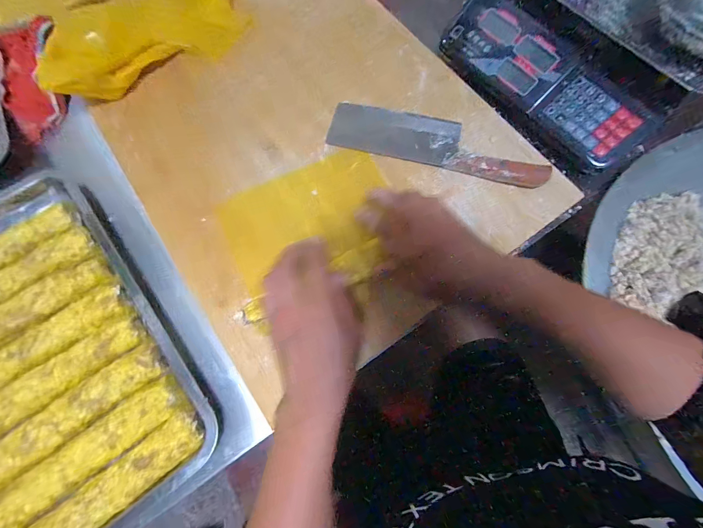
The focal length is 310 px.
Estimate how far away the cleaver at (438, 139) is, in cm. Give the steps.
Opposite edges: (331, 119), (552, 169)
Actual span ≈ 31.7 cm
Span in the image = √((552 - 331)² + (169 - 119)²) = 227 px
Distance from the camera = focal length × actual span / span in the image = 310 × 31.7 / 227 = 43.3 cm
